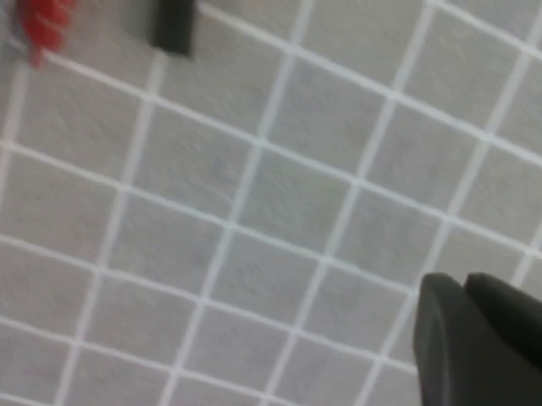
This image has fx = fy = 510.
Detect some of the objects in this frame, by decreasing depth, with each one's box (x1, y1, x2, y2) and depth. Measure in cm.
1. black plastic object: [152, 0, 196, 57], 20.4 cm
2. red object: [18, 0, 75, 68], 19.8 cm

